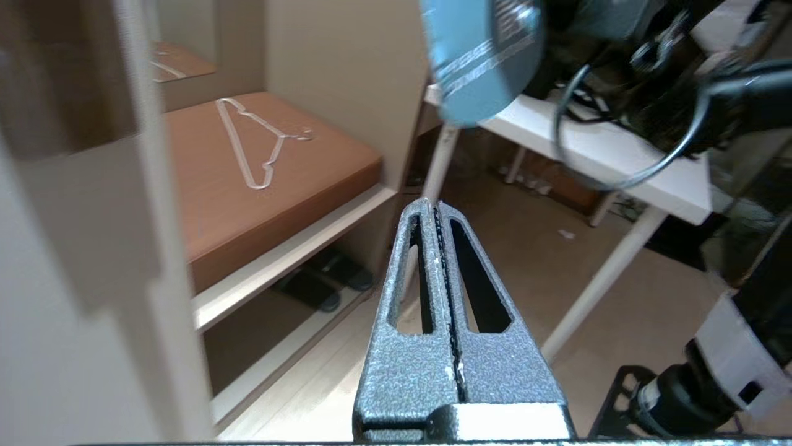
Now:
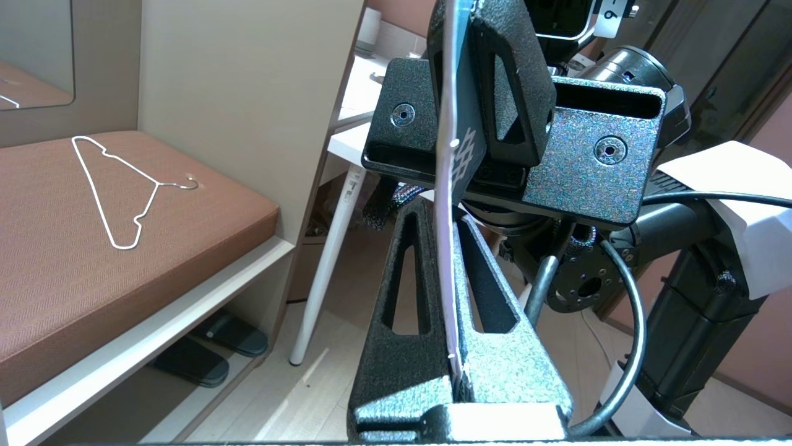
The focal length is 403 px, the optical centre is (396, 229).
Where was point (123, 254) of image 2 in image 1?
[257, 192]
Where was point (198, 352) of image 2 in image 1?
[316, 283]
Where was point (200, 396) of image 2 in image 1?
[318, 318]
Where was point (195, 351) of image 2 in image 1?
[313, 282]
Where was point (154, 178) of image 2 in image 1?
[278, 131]
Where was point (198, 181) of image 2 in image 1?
[313, 134]
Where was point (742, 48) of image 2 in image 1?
out of view
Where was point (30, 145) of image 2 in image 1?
[189, 108]
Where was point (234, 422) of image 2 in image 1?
[345, 344]
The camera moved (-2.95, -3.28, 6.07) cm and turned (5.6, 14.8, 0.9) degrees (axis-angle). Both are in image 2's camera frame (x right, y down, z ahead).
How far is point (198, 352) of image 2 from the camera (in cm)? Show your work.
Same point in image 1: (316, 283)
Lens distortion: small
Without the rotation = (316, 283) rotated by (-5.6, -14.8, -0.9) degrees = (198, 333)
Parallax in y = 333 - 352 = -19 px
Pixels from centre = 333 - 229 = 104 px
Depth = (focal length * move down - pixels from centre * move ahead) / parallax = (403 * (-3.28) - 104 * 6.07) / (-19) = (-1321.84 - 631.28) / (-19) = -1953.12 / (-19) = 102.8 cm
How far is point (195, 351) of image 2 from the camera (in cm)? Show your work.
Same point in image 1: (313, 282)
Lens distortion: small
Without the rotation = (313, 282) rotated by (-5.6, -14.8, -0.9) degrees = (194, 332)
Parallax in y = 332 - 351 = -19 px
Pixels from centre = 332 - 229 = 103 px
Depth = (focal length * move down - pixels from centre * move ahead) / parallax = (403 * (-3.28) - 103 * 6.07) / (-19) = (-1321.84 - 625.21) / (-19) = -1947.05 / (-19) = 102.5 cm
